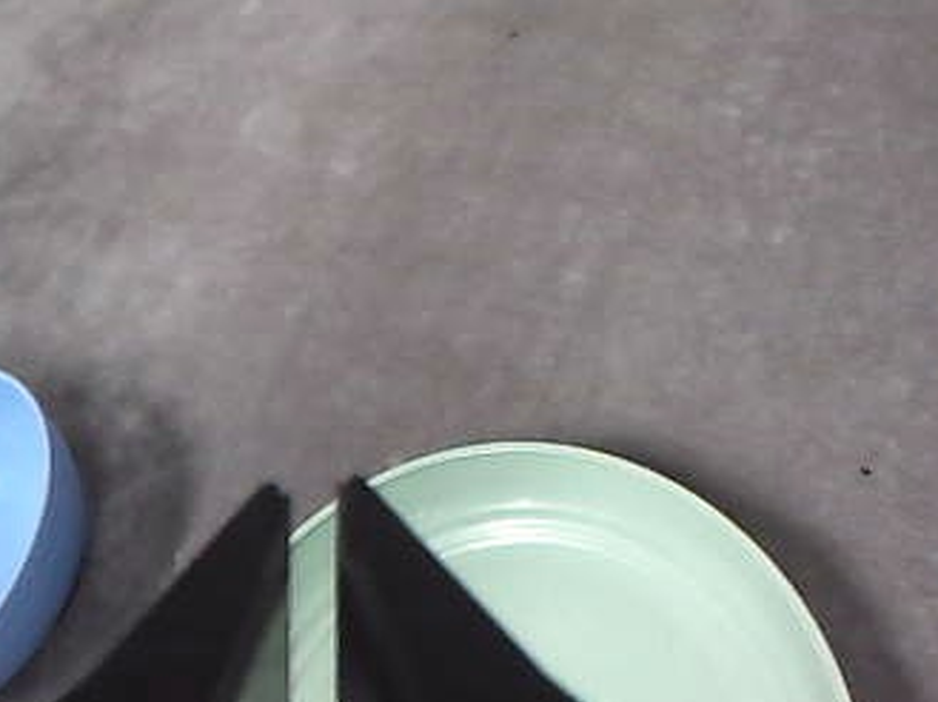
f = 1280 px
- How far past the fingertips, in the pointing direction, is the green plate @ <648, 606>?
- Estimated 19.9 cm.
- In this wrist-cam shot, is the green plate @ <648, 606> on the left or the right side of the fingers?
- Looks like right.
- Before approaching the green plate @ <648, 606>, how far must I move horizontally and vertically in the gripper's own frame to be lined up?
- It's 9.7 cm right and 16.6 cm down.
